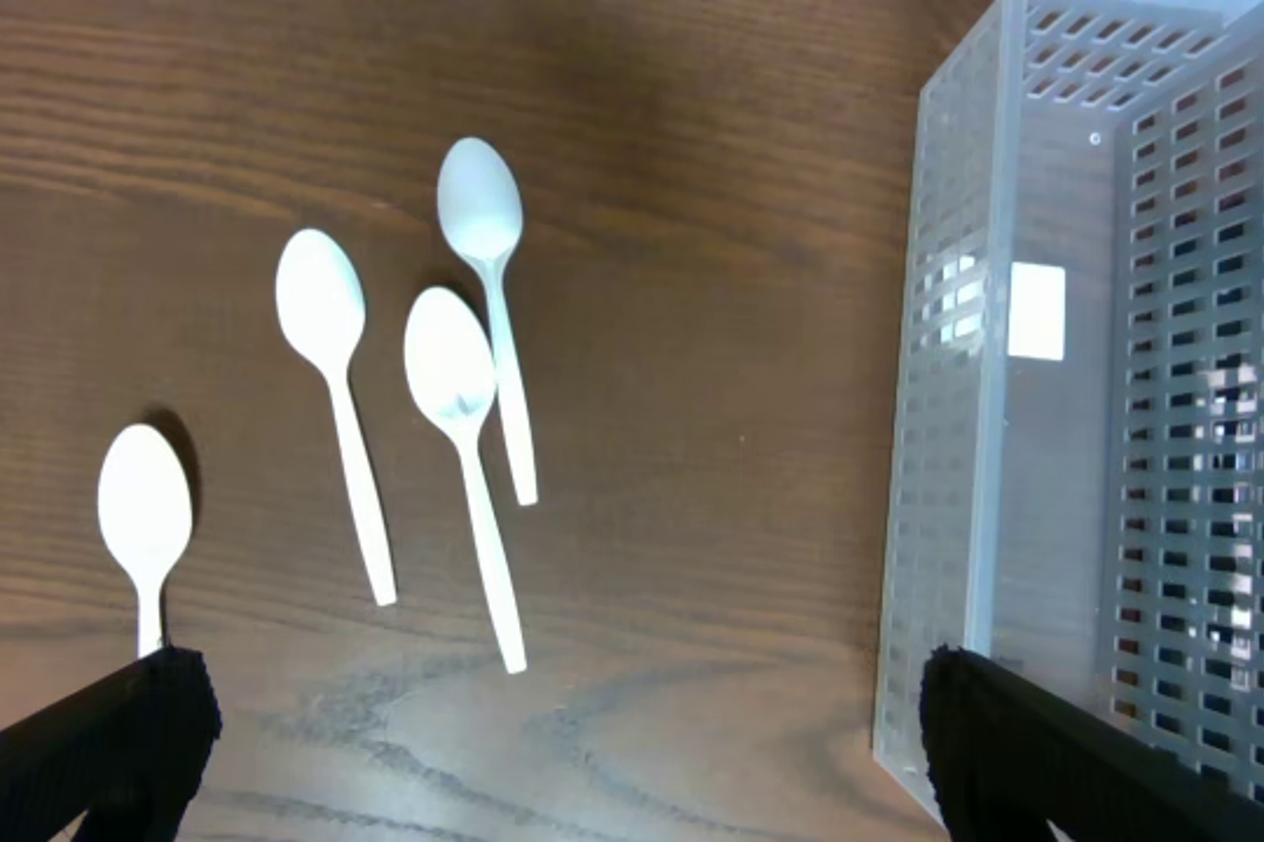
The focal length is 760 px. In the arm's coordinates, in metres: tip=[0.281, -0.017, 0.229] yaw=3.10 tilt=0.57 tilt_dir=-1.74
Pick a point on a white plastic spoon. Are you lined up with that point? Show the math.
White plastic spoon: at (143, 504)
Going straight down, the gripper lands at: (510, 560)
Gap right in the picture: about -0.156 m
Gap up in the picture: about 0.023 m
Picture right, in the arm's axes = (cos(yaw), sin(yaw)) = (cos(3.10), sin(3.10)) = (-0.999, 0.042)
Picture up, in the arm's axes = (-sin(yaw), cos(yaw)) = (-0.042, -0.999)
Move = gap right * picture right + gap up * picture up = -0.156 * (-0.999, 0.042) + 0.023 * (-0.042, -0.999) = (0.155, -0.030) m
Target = tip + move = (0.281, -0.017) + (0.155, -0.030) = (0.436, -0.047) m
Length of the move = sqrt(0.155^2 + (-0.030)^2) = 0.158 m
Lined up (within 0.02 m)? 0.158 >= 0.02, so no
